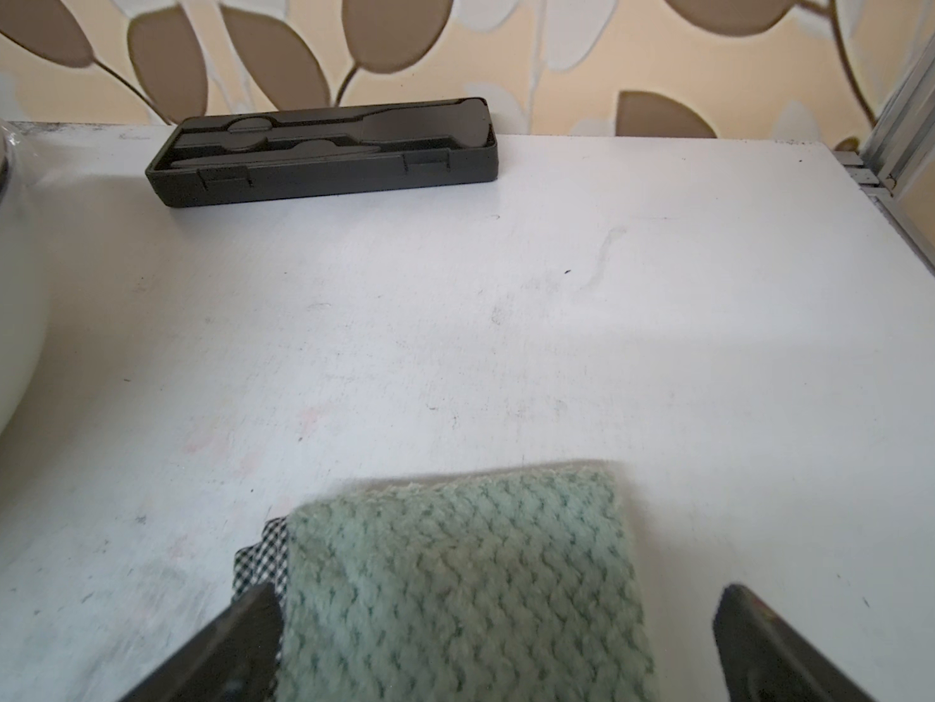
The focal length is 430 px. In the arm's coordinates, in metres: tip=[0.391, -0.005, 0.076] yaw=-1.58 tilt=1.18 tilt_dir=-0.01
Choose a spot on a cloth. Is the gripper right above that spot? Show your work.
Cloth: at (458, 577)
Going straight down, the gripper lands at: (493, 659)
Offset right in the picture ~ -0.012 m
Offset up in the picture ~ 0.021 m
Picture right, in the arm's axes = (cos(yaw), sin(yaw)) = (cos(-1.58), sin(-1.58)) = (-0.009, -1.000)
Picture up, in the arm's axes = (-sin(yaw), cos(yaw)) = (1.000, -0.009)
Move = offset right * picture right + offset up * picture up = -0.012 * (-0.009, -1.000) + 0.021 * (1.000, -0.009) = (0.021, 0.012) m
Goal = tip + move = (0.391, -0.005) + (0.021, 0.012) = (0.412, 0.007) m
Length of the move = sqrt(0.021**2 + 0.012**2) = 0.024 m
Lined up (within 0.02 m)? 0.024 >= 0.02, so no
